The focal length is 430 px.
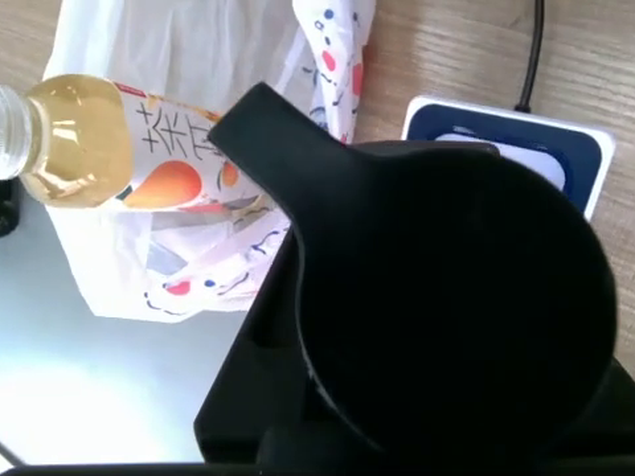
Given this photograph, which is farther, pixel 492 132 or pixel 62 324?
pixel 62 324

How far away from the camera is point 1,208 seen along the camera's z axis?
168.5 centimetres

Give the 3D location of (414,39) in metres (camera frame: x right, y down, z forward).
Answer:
(0.064, -0.131, 0.277)

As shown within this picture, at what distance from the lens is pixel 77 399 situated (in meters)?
1.587

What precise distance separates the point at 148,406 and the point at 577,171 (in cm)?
151.6

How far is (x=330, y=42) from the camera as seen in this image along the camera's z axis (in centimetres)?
23.3

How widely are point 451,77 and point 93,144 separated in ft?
0.678

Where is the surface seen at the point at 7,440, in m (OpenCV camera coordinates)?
(-1.201, 0.792, 1.781)

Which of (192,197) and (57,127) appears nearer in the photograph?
(57,127)

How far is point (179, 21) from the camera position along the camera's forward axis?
0.357 meters

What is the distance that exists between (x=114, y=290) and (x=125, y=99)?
0.381 ft

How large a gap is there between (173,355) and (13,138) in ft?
4.223

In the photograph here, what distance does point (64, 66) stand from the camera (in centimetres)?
33.1

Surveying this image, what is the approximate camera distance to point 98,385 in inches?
60.49

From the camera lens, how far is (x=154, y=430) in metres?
1.416

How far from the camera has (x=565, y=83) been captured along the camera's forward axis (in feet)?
0.771

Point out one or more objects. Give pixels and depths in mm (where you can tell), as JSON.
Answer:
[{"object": "scanner", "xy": [574, 150], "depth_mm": 177}, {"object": "bag", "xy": [172, 270]}]

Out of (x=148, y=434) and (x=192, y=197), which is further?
(x=148, y=434)
